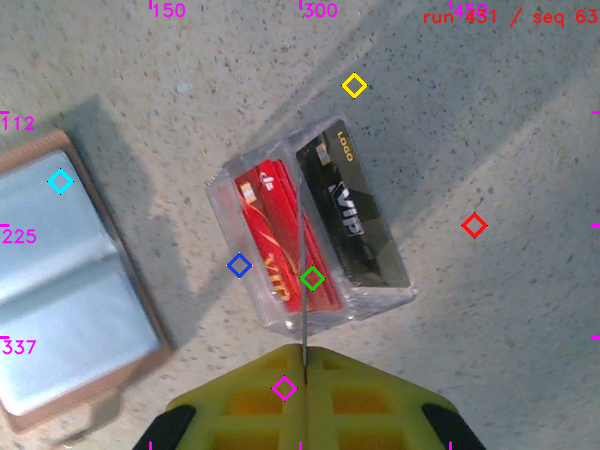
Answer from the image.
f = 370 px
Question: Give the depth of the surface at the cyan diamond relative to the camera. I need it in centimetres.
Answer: 21.9

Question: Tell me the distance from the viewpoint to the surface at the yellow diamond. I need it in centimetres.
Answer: 24.6

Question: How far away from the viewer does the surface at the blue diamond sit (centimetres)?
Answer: 24.0

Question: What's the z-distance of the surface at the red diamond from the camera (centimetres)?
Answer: 25.4

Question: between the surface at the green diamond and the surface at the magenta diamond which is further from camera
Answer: surface at the green diamond

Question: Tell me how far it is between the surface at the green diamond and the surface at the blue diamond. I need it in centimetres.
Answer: 6.2

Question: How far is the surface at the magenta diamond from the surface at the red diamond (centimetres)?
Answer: 22.5

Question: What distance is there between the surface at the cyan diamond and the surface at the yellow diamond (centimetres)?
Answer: 19.5

